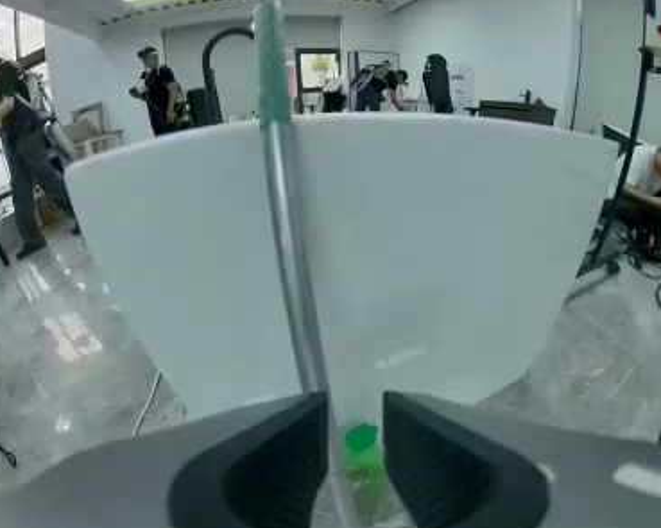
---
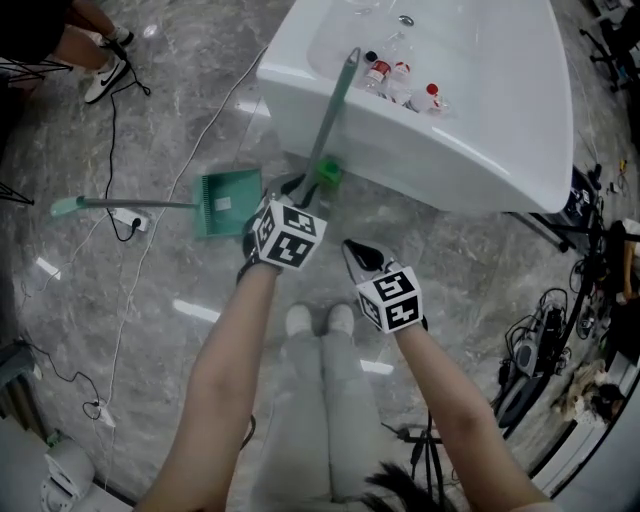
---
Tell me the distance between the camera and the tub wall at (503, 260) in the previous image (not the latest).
11.5 inches.
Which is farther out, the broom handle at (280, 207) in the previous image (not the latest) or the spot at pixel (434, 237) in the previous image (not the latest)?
The spot at pixel (434, 237) in the previous image (not the latest).
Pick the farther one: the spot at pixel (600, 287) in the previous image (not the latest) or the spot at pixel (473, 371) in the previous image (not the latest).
The spot at pixel (600, 287) in the previous image (not the latest).
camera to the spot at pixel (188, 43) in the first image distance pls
142.7 inches.
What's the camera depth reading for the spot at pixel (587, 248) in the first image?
15.3 inches.
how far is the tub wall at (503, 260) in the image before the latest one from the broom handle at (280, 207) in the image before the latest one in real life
10.9 inches.
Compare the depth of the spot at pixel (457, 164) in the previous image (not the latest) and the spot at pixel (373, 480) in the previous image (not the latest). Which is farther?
The spot at pixel (373, 480) in the previous image (not the latest).
